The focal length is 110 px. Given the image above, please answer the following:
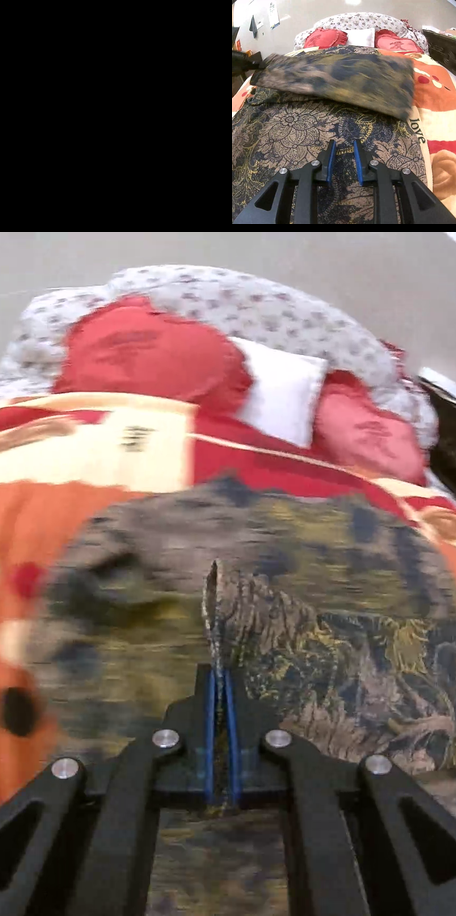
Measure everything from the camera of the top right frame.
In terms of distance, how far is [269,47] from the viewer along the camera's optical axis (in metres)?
1.14

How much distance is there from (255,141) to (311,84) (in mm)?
137

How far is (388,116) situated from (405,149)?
2.17 inches

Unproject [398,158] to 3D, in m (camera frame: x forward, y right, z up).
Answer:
(0.101, 0.063, -0.052)

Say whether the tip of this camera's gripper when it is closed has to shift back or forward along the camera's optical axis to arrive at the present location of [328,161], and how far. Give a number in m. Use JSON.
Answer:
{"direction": "back", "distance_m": 0.049}

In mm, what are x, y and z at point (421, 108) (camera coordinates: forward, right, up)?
(185, 166, 9)

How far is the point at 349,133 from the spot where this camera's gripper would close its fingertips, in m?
0.01

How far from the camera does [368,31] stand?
65.9cm

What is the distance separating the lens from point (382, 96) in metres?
0.14

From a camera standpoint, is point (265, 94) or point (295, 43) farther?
point (295, 43)

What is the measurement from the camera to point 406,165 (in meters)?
0.09

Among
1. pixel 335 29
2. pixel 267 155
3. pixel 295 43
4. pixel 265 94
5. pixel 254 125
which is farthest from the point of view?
pixel 295 43

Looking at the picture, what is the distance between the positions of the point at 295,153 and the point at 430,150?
0.21m

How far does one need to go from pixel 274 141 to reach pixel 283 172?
8.9 centimetres

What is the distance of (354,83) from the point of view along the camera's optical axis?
14.5cm

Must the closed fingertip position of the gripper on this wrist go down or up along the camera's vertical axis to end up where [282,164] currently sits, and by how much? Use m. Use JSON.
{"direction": "down", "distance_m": 0.022}

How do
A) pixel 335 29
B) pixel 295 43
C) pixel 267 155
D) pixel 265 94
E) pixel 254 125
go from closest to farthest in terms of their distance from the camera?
1. pixel 267 155
2. pixel 254 125
3. pixel 265 94
4. pixel 335 29
5. pixel 295 43

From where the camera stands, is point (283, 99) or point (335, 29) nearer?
point (283, 99)

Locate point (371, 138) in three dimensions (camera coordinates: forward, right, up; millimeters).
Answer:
(121, 33, -31)

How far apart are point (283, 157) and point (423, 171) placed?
0.17m

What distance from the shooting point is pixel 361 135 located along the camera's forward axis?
0.12 m

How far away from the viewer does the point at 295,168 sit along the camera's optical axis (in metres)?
0.10

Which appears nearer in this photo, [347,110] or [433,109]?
[347,110]

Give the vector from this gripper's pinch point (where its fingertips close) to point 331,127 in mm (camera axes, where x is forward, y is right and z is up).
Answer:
(11, -19, 21)

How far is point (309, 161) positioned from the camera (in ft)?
0.35

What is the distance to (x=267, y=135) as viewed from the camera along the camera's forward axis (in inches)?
5.32

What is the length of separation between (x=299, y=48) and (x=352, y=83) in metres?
1.03
